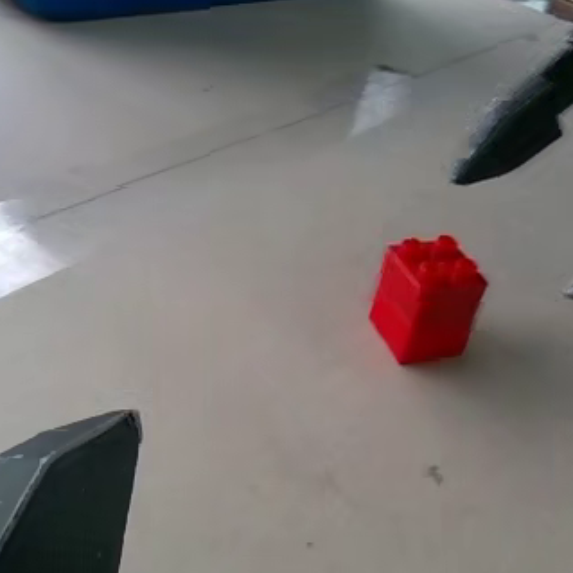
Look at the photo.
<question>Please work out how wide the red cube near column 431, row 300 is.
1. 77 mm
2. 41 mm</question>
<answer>2</answer>
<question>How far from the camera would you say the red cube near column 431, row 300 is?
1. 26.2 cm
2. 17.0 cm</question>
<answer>1</answer>
